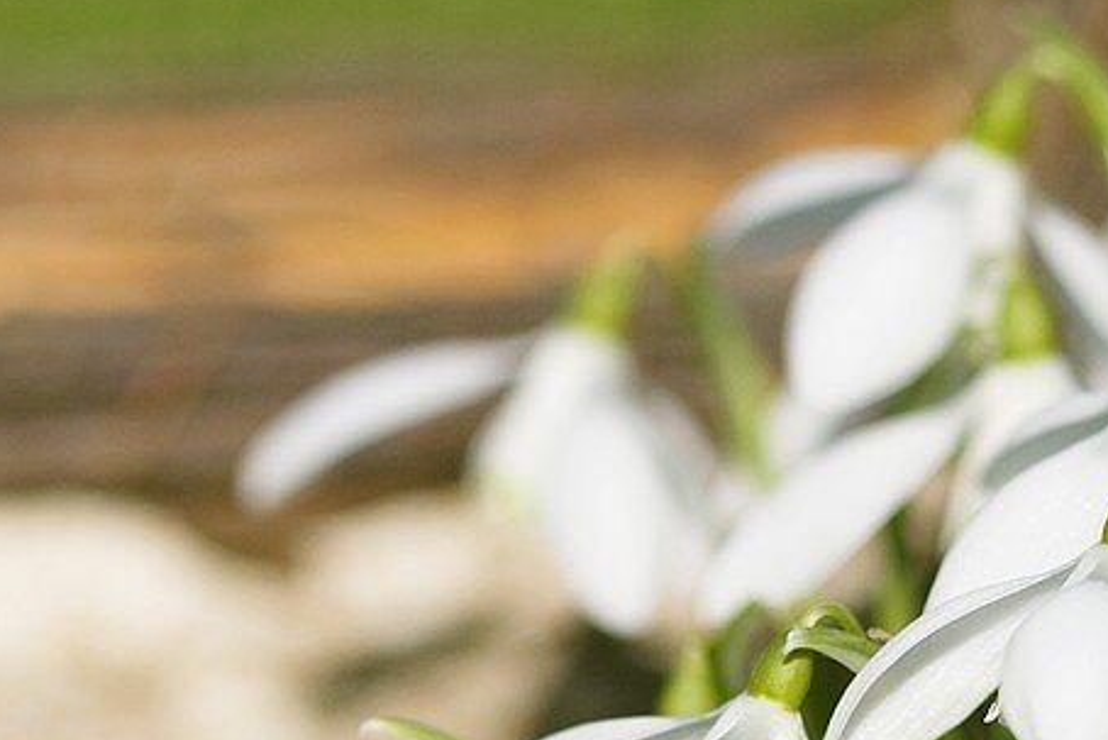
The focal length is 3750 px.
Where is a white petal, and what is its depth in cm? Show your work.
Position in the image: (369, 413)
Opposite edges: (235, 477), (525, 338)
Apparent size = √((525 − 235)² + (477 − 338)²) = 322 px
Actual size ≈ 2.5 cm
Distance from the camera = focal length × actual size / apparent size = 3750 × 2.5 / 322 = 29.1 cm
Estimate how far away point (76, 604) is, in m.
0.336
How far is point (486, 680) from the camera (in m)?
0.348
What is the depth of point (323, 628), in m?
0.344
